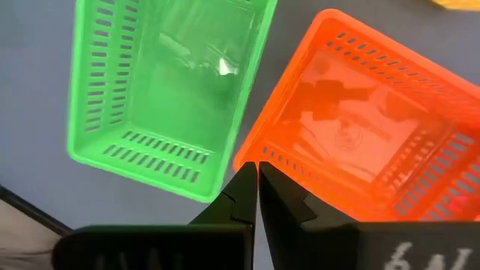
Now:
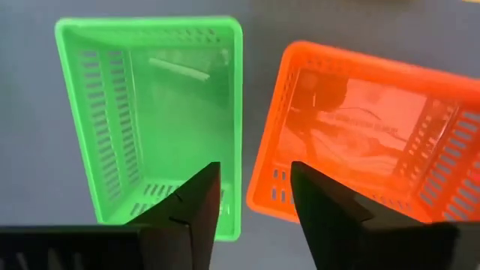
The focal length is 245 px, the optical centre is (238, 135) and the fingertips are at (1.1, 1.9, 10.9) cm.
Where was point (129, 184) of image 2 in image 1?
[109, 124]
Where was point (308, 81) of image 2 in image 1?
[322, 66]
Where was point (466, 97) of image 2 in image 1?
[464, 119]
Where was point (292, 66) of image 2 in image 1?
[316, 39]
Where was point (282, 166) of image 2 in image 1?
[272, 145]
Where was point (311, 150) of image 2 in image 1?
[304, 139]
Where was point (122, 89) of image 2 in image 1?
[129, 39]
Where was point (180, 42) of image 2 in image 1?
out of view
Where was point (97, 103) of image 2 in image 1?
[101, 43]
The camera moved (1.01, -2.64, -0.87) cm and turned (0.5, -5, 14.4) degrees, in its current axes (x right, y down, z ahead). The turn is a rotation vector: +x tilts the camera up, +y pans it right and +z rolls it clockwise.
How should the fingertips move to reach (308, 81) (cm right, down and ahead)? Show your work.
Same point in image 1: (322, 66)
Lens distortion: small
Corrected for the turn = (322, 66) rotated by (-0.5, 5, -14.4) degrees = (326, 44)
Disparity in y = 44 - 81 = -37 px
Pixels from centre = 44 - 135 = -91 px
Depth = (focal length * move down - pixels from centre * move ahead) / disparity = (245 * (-2.64) - (-91) * (-0.87)) / (-37) = (-646.8 - 79.17) / (-37) = -725.97 / (-37) = 19.6 cm
Right of the camera = (x - centre x) * depth / focal length = (308 - 238) * 19.6 / 245 = 5.6 cm
Down from the camera = (y - centre y) * depth / focal length = (81 - 135) * 19.6 / 245 = -4.3 cm
Offset = (right, down, depth) - fingertips = (5.6, -4.3, 19.6) - (1.1, 1.9, 10.9) = (4.5, -6.2, 8.7) cm
Between the fingers? no
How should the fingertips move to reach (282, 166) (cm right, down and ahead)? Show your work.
Same point in image 1: (272, 145)
Lens distortion: small
Corrected for the turn = (272, 145) rotated by (-0.5, 5, -14.4) degrees = (296, 136)
Disparity in y = 136 - 166 = -30 px
Pixels from centre = 136 - 135 = 1 px
Depth = (focal length * move down - pixels from centre * move ahead) / disparity = (245 * (-2.64) - 1 * (-0.87)) / (-30) = (-646.8 - (-0.87)) / (-30) = -645.93 / (-30) = 21.5 cm
Right of the camera = (x - centre x) * depth / focal length = (282 - 238) * 21.5 / 245 = 3.9 cm
Down from the camera = (y - centre y) * depth / focal length = (166 - 135) * 21.5 / 245 = 2.7 cm
Offset = (right, down, depth) - fingertips = (3.9, 2.7, 21.5) - (1.1, 1.9, 10.9) = (2.8, 0.8, 10.6) cm
Between the fingers? no
